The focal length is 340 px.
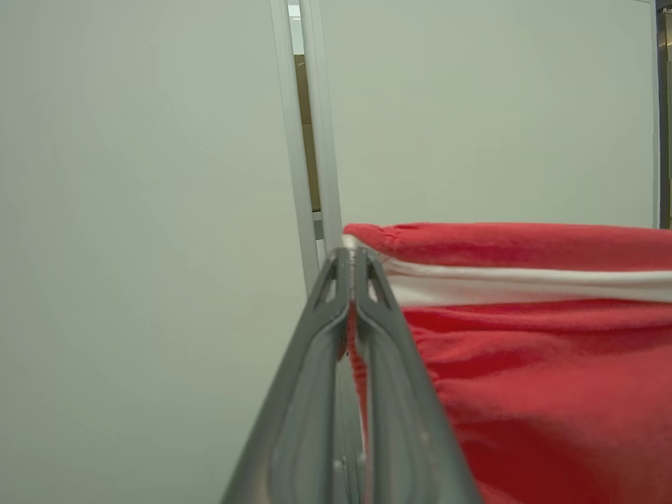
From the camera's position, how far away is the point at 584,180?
84.3 cm

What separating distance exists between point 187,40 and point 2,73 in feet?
0.92

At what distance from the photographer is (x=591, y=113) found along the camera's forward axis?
2.718ft

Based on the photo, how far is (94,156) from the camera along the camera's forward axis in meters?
0.54

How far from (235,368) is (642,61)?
127.7 cm

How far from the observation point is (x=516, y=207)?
2.586ft

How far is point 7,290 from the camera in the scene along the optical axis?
521 millimetres

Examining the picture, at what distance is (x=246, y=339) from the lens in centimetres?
64.4

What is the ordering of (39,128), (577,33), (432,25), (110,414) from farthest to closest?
(577,33) → (432,25) → (110,414) → (39,128)

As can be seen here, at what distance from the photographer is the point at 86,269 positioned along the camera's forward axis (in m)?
0.55

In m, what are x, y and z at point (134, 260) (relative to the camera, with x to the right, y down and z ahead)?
(-0.338, 0.013, 0.573)

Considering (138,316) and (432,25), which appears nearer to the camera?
(138,316)

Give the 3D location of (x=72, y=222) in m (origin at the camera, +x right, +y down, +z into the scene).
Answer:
(-0.422, -0.048, 0.540)

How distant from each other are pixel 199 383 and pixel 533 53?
998 millimetres

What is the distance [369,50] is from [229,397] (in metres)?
0.71

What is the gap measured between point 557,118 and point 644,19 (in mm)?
438

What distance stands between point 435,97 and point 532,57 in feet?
0.94

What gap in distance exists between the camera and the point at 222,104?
23.17 inches

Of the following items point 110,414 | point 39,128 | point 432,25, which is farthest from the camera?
point 432,25

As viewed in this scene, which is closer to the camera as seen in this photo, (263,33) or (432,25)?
(263,33)

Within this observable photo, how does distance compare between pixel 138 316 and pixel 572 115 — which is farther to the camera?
pixel 572 115

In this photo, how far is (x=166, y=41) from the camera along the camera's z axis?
55.2cm

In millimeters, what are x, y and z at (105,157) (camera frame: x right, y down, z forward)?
(-374, -153, 544)
